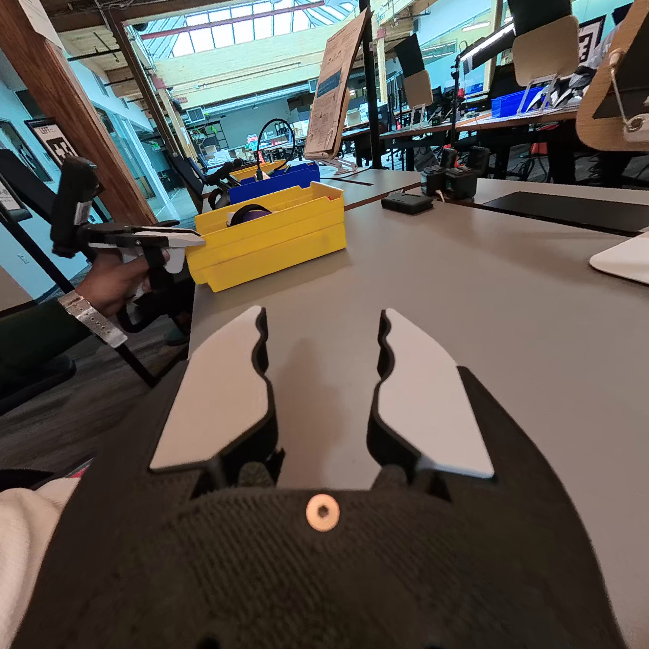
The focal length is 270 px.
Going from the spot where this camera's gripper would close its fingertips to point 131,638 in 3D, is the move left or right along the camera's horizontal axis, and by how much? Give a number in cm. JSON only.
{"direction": "left", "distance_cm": 2.6}

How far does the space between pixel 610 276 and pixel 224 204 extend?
113.9 cm

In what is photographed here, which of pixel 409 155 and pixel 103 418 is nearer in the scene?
pixel 103 418

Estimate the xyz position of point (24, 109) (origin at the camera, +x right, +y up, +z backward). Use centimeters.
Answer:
(-453.7, 325.0, -411.4)

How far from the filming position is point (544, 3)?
4.141ft

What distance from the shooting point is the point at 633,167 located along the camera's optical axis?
2.207 m

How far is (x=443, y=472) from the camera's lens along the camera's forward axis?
0.062 meters

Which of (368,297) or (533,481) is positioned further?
(368,297)

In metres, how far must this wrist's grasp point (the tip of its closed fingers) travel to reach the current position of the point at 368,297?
0.235

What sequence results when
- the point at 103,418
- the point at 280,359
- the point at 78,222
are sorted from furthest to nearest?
the point at 103,418 → the point at 78,222 → the point at 280,359

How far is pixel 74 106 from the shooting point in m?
1.276

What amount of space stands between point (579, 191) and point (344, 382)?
23.74 inches

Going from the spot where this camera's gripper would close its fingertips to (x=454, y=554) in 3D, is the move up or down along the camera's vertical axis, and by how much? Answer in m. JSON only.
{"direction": "down", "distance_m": 0.046}

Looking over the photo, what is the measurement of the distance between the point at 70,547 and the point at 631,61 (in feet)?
1.506

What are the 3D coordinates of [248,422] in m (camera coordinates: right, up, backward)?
(-0.020, -0.026, -0.071)

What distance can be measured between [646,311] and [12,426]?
2.382 metres

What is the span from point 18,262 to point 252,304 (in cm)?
429.1

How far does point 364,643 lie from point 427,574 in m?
0.013

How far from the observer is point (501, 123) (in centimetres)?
159.8

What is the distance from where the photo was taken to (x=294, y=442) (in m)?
0.221

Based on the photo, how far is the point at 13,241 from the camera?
311.0 centimetres

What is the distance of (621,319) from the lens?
0.813 feet

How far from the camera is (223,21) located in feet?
16.355

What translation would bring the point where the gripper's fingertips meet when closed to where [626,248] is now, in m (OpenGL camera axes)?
(0.362, 0.084, -0.180)

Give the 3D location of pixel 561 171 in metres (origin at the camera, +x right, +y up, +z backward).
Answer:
(1.671, 1.082, -1.921)

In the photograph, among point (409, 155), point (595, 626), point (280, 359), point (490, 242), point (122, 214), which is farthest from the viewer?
point (409, 155)
